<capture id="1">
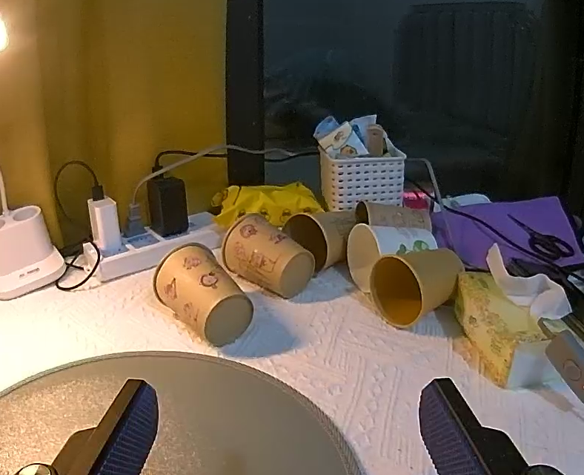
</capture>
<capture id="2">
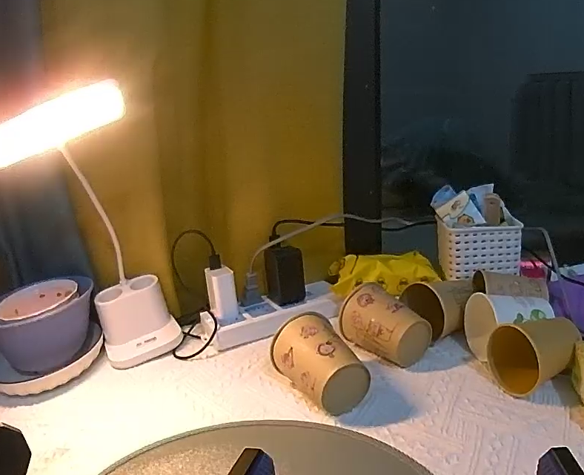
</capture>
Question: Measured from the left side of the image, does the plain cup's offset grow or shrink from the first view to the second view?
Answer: grow

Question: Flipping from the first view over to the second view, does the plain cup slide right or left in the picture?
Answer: right

